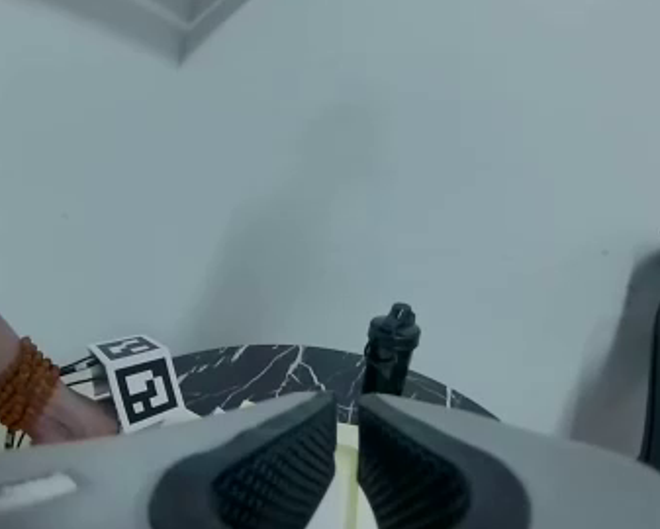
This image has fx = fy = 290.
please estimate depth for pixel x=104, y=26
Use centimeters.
69.6 cm.
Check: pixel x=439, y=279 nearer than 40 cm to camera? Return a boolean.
False
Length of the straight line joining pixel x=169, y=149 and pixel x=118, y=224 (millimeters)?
364 mm.
